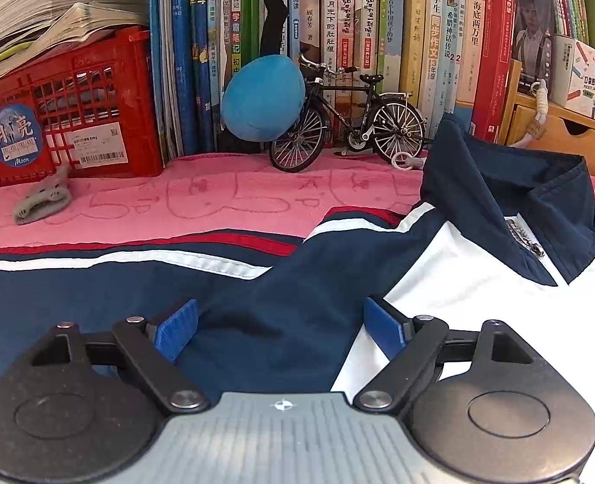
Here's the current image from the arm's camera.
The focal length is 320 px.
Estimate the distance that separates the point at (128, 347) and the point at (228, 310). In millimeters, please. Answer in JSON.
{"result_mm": 59}
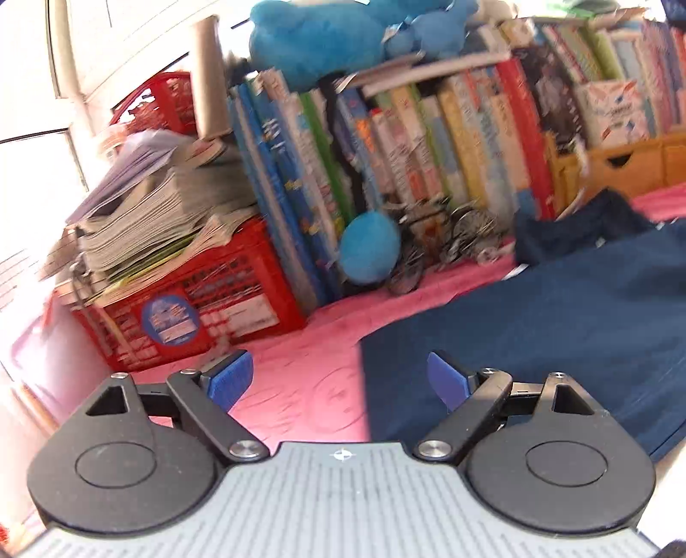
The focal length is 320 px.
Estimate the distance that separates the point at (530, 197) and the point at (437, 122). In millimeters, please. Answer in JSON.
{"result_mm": 156}
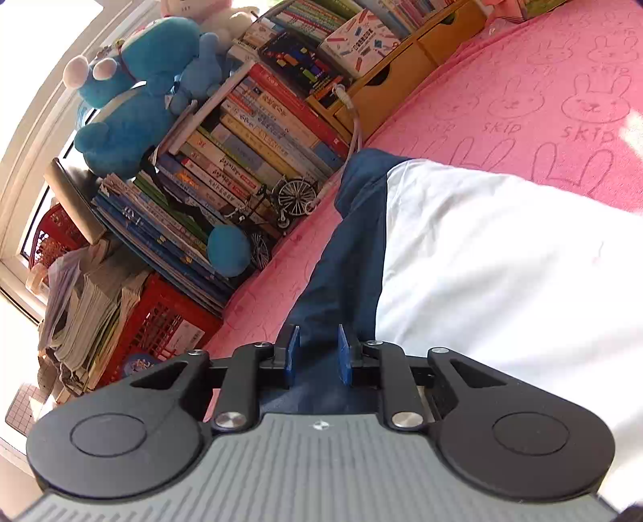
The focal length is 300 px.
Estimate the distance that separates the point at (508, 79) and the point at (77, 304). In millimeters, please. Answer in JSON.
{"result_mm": 785}
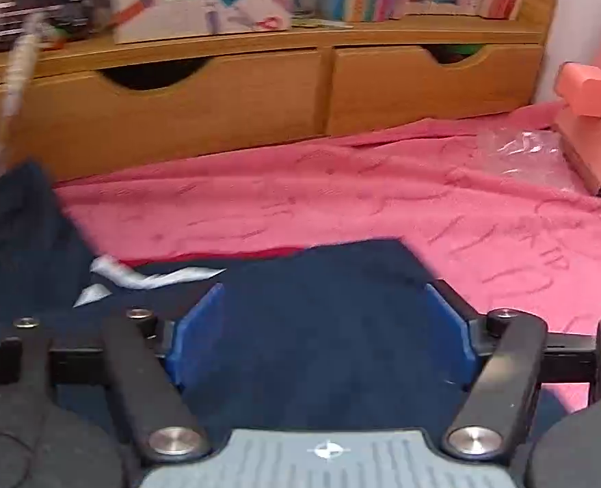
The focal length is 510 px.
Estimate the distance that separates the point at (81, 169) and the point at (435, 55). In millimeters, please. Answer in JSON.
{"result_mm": 277}
